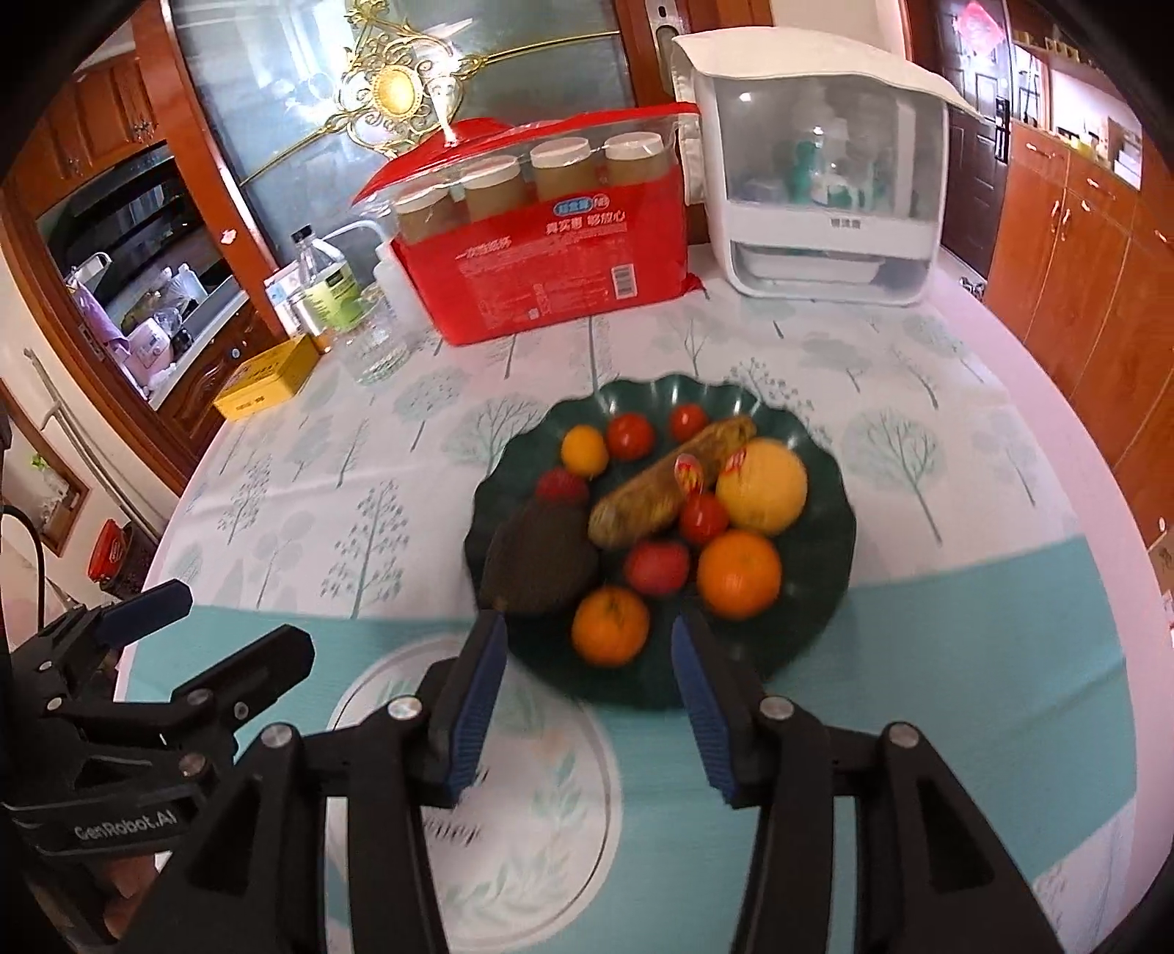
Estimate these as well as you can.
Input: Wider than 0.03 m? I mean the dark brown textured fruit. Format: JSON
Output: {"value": true}
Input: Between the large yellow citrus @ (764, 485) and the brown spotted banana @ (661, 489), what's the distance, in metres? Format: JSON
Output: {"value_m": 0.057}
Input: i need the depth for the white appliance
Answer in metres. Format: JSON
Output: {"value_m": 0.299}
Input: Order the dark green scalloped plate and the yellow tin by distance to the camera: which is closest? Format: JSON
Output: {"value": "dark green scalloped plate"}
